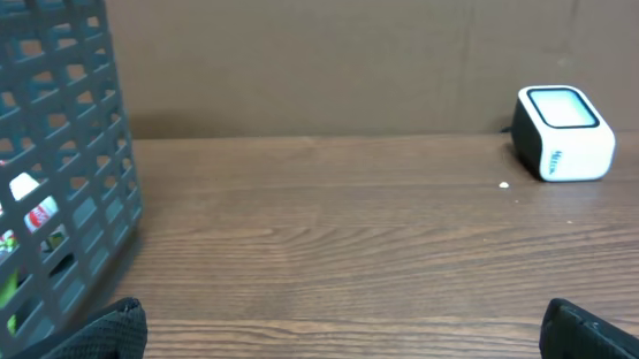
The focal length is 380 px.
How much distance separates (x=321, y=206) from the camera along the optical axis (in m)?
0.442

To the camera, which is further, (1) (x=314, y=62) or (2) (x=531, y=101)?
(1) (x=314, y=62)

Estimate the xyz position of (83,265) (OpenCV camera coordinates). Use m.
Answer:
(-0.174, 0.064, 0.282)

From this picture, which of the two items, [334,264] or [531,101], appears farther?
[531,101]

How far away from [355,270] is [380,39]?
1.202 feet

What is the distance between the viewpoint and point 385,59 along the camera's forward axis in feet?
1.866

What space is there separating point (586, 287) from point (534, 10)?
0.401m

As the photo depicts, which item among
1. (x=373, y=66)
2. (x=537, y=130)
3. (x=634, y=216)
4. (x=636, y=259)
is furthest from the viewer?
(x=373, y=66)

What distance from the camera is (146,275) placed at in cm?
35.4

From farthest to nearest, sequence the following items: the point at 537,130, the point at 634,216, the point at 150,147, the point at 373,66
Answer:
1. the point at 150,147
2. the point at 373,66
3. the point at 537,130
4. the point at 634,216

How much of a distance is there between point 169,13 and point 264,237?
0.388 m

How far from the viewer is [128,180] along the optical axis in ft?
1.177

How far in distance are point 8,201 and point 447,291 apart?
0.312 metres

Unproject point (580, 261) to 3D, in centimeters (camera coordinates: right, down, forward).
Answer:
(24.6, 7.7, 33.6)

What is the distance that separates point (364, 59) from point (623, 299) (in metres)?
0.438

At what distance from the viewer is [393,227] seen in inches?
15.68

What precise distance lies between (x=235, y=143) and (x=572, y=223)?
0.481 meters

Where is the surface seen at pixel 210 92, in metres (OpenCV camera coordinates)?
(-0.177, -0.141, 0.619)

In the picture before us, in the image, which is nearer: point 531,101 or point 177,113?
point 531,101

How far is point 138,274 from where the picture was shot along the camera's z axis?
0.357 m

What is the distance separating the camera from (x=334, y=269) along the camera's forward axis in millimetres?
347

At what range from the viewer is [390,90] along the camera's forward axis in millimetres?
589

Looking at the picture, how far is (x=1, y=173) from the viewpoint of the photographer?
0.211m
